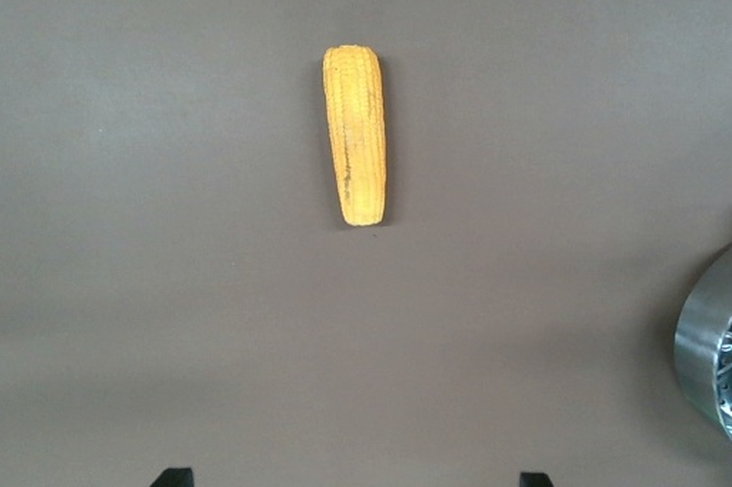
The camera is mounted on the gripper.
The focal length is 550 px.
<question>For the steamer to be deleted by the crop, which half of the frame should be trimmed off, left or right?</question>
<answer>right</answer>
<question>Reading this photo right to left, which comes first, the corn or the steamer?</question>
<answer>the steamer</answer>
